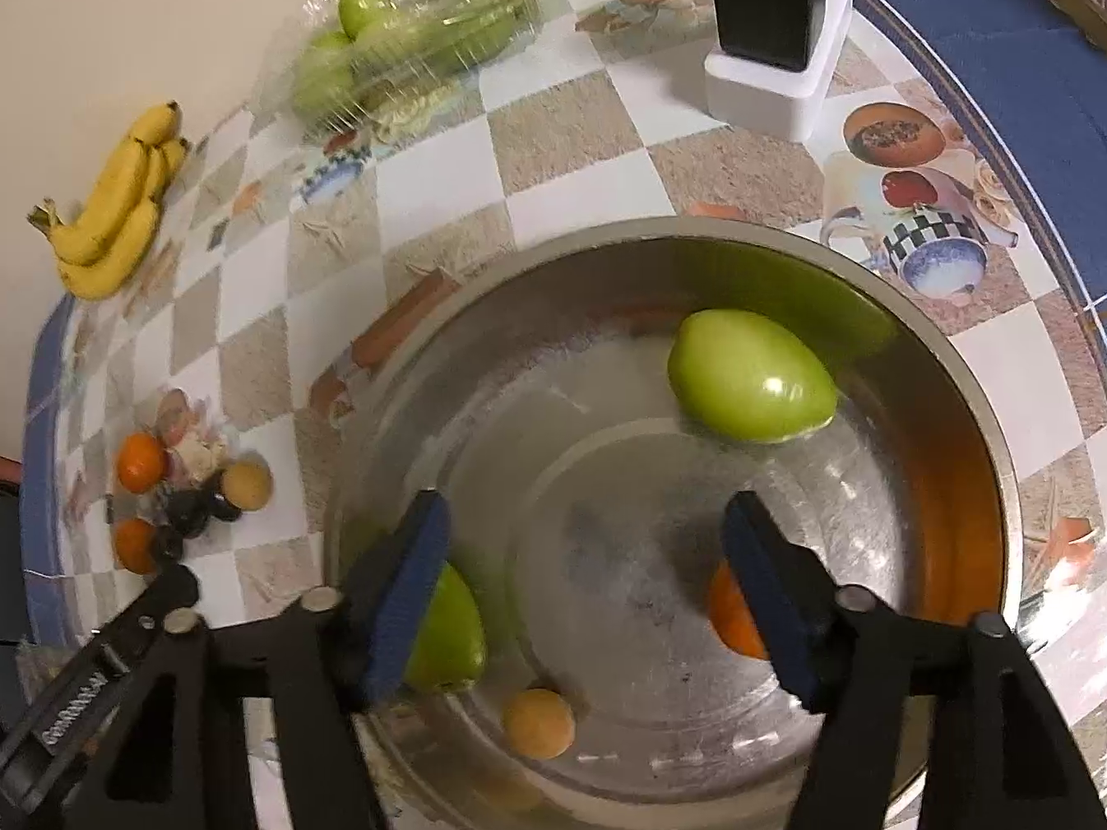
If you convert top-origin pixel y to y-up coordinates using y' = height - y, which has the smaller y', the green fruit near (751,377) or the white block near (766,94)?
the green fruit
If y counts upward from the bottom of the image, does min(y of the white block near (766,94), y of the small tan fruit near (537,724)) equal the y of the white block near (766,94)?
no
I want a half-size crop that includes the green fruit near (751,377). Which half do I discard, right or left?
left
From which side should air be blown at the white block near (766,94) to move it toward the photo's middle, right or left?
right
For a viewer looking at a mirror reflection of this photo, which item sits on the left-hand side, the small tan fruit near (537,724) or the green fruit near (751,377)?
the green fruit
